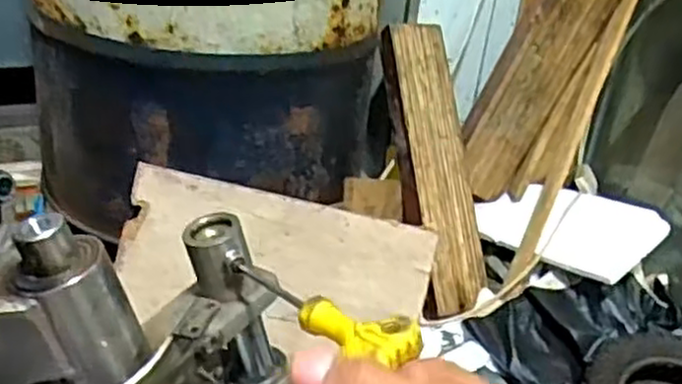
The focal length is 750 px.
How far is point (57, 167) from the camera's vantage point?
1.180 metres

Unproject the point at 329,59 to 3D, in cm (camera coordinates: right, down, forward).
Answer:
(-1.6, -19.2, 108.7)

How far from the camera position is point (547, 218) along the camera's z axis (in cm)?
117.6

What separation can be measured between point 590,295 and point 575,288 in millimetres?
25

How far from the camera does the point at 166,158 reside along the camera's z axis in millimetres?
1075

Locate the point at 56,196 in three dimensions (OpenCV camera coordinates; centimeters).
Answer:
(-45.7, 0.8, 120.7)

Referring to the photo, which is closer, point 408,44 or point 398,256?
point 398,256

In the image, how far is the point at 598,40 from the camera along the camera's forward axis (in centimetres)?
121.0

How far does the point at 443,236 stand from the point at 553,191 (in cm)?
18.2

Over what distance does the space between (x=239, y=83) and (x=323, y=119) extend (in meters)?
0.159

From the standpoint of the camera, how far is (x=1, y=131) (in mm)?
1589

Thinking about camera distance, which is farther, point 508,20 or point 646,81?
point 646,81

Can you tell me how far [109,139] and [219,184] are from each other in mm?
167

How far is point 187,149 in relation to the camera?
1.070m

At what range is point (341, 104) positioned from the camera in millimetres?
1158

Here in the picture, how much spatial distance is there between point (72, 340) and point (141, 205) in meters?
0.724

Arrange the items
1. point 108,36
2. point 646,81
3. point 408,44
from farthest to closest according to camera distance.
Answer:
point 646,81 > point 408,44 > point 108,36

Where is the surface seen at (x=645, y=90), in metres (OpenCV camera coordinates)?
(0.666, -0.222, 1.641)

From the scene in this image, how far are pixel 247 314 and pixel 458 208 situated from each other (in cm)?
77.6

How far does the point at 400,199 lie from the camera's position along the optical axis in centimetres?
122.4

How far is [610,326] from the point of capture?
1.093 meters

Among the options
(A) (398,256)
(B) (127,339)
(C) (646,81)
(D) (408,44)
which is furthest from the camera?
(C) (646,81)

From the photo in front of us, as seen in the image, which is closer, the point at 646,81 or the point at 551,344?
the point at 551,344
